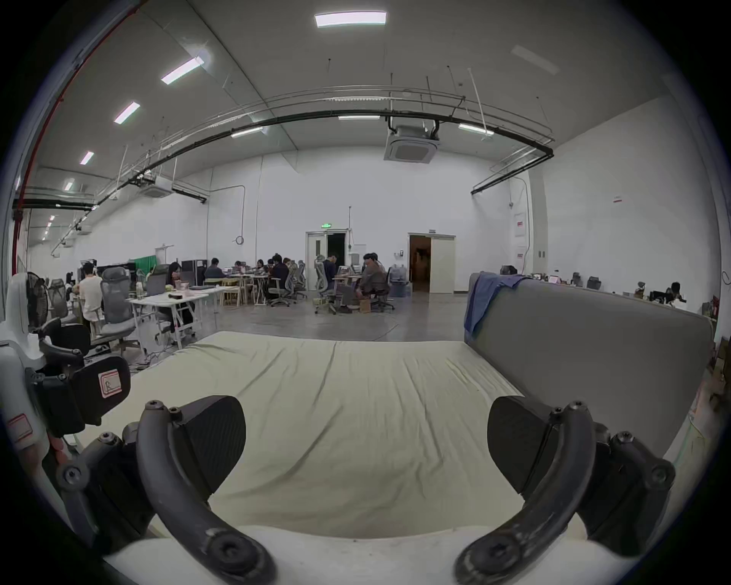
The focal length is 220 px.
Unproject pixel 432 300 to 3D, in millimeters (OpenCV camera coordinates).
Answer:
(1962, 219, 6146)

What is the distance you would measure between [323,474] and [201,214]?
33.685ft

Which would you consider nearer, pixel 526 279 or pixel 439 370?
pixel 526 279

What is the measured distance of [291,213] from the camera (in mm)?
7137

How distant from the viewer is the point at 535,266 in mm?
5850

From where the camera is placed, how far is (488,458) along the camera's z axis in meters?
0.461

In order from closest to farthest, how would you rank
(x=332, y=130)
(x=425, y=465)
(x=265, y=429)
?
(x=425, y=465) < (x=265, y=429) < (x=332, y=130)

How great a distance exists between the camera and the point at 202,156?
565.2 centimetres

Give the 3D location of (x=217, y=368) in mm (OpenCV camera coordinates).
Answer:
(-808, 414, 960)

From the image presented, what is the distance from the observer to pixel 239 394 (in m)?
0.779

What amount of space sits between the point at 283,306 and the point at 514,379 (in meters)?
4.981

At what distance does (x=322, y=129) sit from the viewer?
18.252 feet

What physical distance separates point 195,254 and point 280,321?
7026 millimetres

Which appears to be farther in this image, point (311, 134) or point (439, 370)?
point (311, 134)

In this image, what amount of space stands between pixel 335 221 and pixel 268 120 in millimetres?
4404

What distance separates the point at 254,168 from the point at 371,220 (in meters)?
5.161

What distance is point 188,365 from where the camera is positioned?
924mm

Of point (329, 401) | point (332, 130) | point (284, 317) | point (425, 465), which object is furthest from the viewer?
point (332, 130)

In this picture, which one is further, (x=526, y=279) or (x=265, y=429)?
(x=526, y=279)

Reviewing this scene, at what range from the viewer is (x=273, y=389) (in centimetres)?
85.7

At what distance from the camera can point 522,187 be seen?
19.511ft

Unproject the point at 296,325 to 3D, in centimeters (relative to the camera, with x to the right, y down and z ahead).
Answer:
(-119.3, 55.8, 360.1)

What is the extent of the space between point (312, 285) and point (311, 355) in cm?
645.9
